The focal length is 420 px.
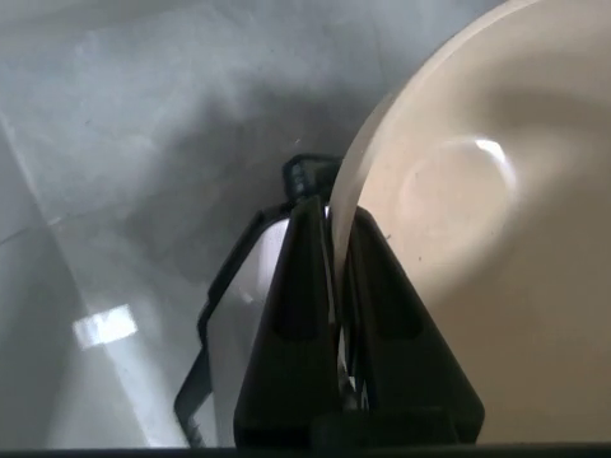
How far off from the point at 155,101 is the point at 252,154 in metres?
0.16

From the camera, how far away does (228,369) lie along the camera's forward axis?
48.0 centimetres

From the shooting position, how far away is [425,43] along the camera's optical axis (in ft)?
2.05

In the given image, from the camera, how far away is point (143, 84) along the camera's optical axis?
1.888ft

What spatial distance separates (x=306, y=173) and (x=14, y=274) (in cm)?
39.7

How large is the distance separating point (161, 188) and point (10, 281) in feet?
0.76

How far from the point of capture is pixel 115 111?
1.901 ft

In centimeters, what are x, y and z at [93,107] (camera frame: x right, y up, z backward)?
(-29.7, 17.0, -57.3)

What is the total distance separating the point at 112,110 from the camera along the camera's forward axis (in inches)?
22.78

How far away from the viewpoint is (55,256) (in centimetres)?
62.0

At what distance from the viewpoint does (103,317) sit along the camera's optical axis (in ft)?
2.27

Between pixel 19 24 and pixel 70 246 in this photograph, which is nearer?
pixel 19 24

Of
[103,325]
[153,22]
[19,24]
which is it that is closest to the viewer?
[19,24]

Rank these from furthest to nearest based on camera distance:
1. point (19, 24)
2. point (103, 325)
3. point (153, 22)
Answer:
point (103, 325)
point (153, 22)
point (19, 24)

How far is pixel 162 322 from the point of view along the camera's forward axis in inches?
28.23

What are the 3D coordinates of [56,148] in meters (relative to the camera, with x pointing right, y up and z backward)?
(-0.355, 0.115, -0.581)

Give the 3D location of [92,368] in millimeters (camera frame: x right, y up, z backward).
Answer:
(-343, -224, -651)

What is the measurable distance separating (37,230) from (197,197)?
0.766 ft

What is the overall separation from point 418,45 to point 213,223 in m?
0.42

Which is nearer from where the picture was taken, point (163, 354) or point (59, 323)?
point (59, 323)

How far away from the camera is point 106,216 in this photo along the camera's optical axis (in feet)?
2.06

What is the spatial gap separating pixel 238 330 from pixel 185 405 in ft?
0.47
